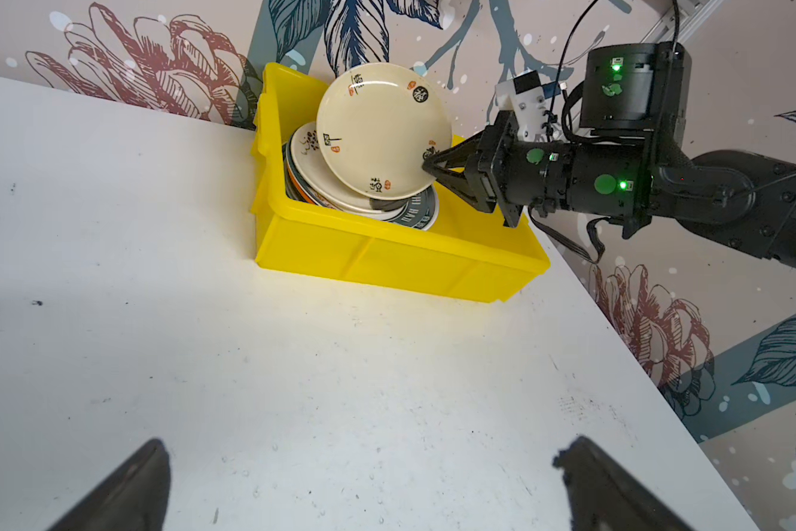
Q1. Can you tell me the distance from the gripper's fingers to the cream plate near (381, 132)? Measure in m. Reply in plain English.
A1. It's 0.403 m.

Q2. Tell me the sideways distance I'd have to cover to line up with the yellow plastic bin near (390, 257). Measure in m. Reply in plain English.
A2. 0.028 m right, approximately.

Q3. How far forward is the yellow plastic bin near (390, 257), measured from the fingertips along where the gripper points? Measure in m. Reply in plain English.
A3. Close to 0.313 m.

